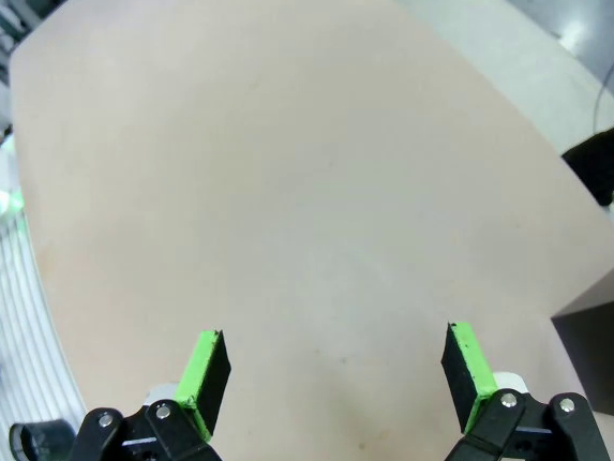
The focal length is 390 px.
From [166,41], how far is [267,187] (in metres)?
0.314

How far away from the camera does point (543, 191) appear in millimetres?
347

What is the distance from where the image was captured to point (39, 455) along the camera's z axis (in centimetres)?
42.8

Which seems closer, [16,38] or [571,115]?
[571,115]

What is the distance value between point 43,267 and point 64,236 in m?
0.056

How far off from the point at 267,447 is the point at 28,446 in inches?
17.59

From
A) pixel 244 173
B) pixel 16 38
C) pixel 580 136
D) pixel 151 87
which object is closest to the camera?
pixel 244 173

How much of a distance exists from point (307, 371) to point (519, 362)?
199 millimetres

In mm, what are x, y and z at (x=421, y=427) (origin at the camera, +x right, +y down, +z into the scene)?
(103, 177, 309)

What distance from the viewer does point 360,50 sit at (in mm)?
437

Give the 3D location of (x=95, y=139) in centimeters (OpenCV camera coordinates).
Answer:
(-29.8, -12.8, 48.4)

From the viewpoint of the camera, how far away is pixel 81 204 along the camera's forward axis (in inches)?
17.97

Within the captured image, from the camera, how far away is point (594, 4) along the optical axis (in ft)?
4.596

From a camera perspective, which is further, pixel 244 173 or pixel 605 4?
pixel 605 4

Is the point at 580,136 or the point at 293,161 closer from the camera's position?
the point at 293,161

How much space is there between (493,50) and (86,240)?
5.574 ft

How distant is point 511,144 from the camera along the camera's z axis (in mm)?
368

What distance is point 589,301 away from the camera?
0.254 meters

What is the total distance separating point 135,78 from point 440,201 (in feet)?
1.476

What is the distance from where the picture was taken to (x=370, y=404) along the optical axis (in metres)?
0.325

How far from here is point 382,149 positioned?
394 millimetres

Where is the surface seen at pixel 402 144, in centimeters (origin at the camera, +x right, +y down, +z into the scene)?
(9.9, -9.0, 39.1)

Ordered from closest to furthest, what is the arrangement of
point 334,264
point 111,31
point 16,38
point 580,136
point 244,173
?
1. point 334,264
2. point 244,173
3. point 111,31
4. point 580,136
5. point 16,38
